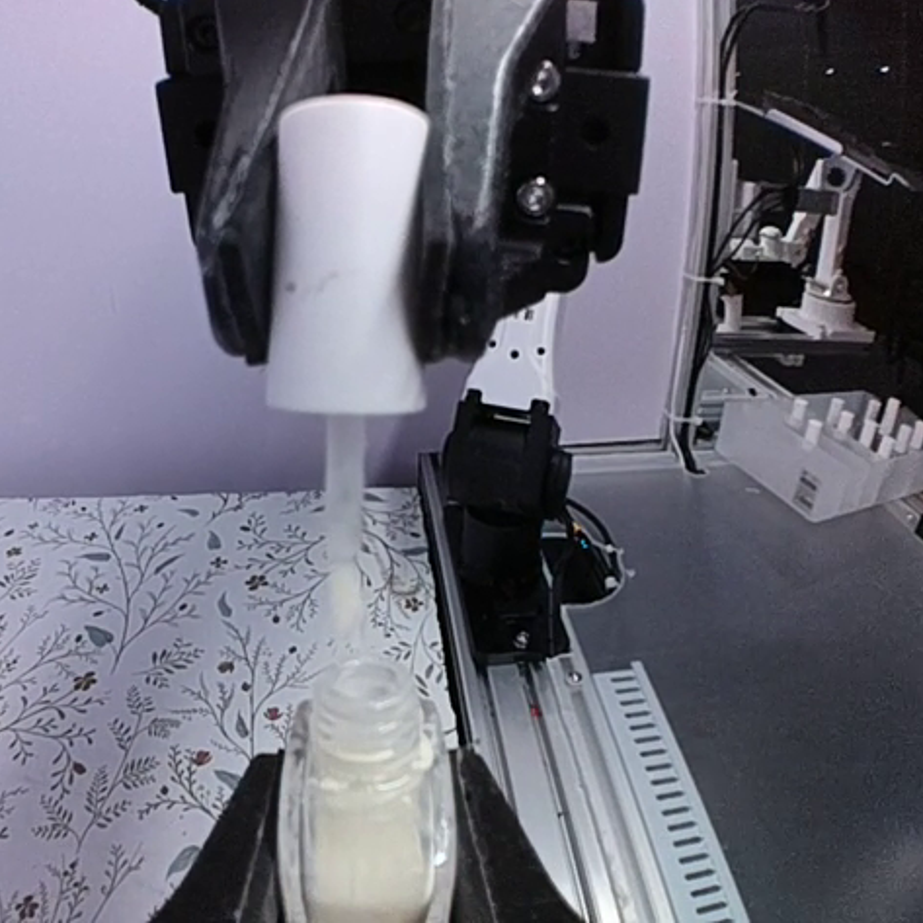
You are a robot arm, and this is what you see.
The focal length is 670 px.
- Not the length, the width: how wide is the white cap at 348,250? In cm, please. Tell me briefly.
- About 1.2cm, judging by the image.
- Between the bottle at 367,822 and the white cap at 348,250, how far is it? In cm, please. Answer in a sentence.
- The distance is about 6.3cm.
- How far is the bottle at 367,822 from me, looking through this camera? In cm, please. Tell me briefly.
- Close to 7.0cm.
